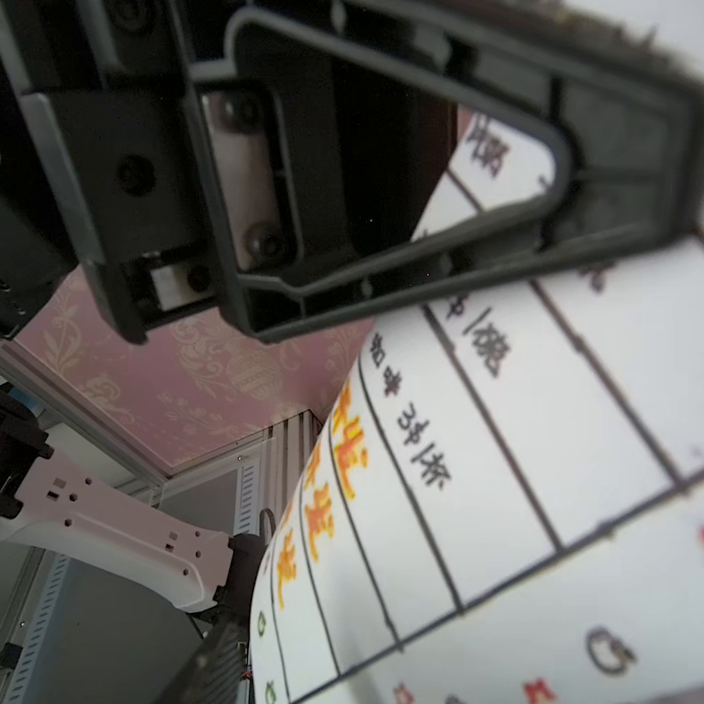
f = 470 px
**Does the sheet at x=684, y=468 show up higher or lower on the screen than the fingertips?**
higher

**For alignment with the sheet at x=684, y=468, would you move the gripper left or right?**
right

